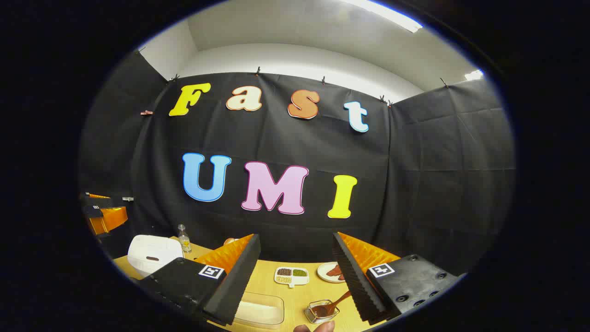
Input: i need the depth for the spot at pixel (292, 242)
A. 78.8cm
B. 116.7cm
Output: A.
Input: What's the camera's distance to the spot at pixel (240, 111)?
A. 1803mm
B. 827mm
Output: B.
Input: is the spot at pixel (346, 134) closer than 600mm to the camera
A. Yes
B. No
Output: B.
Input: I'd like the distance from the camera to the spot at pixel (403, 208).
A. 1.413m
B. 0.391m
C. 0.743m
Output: C.
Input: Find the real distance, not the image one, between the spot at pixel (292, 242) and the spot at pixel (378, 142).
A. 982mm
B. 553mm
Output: A.
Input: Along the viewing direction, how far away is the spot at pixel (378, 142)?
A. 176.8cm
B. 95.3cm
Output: B.
